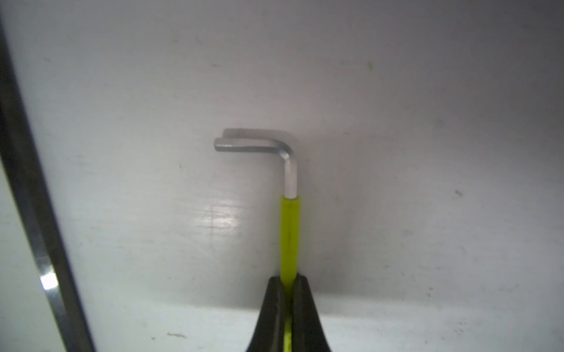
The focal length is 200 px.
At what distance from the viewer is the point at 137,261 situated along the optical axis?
0.258 ft

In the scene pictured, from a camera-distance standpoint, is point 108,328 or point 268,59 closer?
point 268,59

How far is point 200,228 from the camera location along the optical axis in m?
0.076

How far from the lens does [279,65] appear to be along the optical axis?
0.062 m

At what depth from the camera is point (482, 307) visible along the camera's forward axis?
88 mm

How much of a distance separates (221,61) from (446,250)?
0.107 meters

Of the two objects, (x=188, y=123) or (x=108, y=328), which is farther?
(x=108, y=328)

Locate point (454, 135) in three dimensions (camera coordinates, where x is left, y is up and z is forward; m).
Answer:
(-0.060, 0.013, 0.069)

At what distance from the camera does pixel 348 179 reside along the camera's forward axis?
72 millimetres

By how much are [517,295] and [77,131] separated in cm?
18.4

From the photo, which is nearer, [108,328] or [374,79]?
[374,79]

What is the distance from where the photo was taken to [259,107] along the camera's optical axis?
0.213 feet

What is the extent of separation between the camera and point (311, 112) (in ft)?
0.215

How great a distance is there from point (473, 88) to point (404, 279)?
0.234 ft

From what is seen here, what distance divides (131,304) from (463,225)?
0.140m

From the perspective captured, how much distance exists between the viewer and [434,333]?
9.2 cm

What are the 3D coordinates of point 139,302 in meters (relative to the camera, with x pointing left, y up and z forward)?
(0.061, -0.051, 0.084)

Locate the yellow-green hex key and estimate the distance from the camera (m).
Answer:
[290,238], 0.074 m
